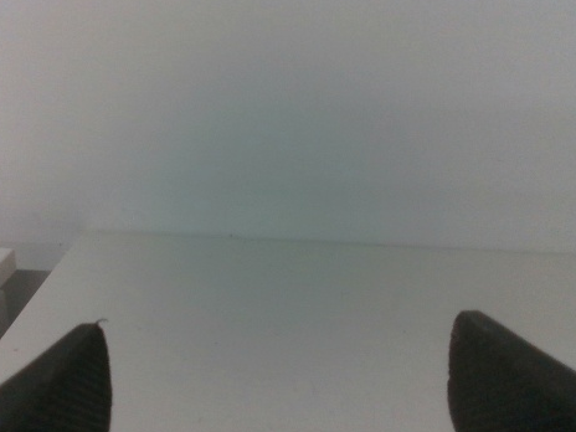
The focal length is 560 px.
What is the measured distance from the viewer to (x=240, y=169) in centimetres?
62.0

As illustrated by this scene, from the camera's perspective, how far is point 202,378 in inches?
16.67

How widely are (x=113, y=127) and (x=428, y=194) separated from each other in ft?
1.16

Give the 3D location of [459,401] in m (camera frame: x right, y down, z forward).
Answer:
(0.034, 0.037, 0.114)

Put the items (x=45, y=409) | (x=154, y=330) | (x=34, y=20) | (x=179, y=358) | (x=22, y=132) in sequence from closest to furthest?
(x=45, y=409), (x=179, y=358), (x=154, y=330), (x=34, y=20), (x=22, y=132)

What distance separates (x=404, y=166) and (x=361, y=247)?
0.343ft

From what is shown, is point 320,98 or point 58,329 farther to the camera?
point 320,98

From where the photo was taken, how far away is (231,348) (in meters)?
0.46

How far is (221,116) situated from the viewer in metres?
0.59

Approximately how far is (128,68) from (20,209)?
213 mm

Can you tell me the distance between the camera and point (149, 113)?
23.41 inches

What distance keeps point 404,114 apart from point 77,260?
14.80 inches

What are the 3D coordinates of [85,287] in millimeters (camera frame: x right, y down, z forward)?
(-195, 69, 534)

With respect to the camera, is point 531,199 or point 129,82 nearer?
point 129,82

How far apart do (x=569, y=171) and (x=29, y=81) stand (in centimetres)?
58.3

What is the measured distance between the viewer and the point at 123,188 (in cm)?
62.9

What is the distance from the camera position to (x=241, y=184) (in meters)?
0.63

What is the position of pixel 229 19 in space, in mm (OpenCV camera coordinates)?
(-59, -195, 557)

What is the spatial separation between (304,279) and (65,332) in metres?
0.23

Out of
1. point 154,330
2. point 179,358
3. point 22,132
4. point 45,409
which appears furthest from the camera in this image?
point 22,132

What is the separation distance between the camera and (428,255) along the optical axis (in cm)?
64.5

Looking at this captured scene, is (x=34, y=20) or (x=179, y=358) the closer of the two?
(x=179, y=358)

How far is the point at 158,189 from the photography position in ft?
2.06
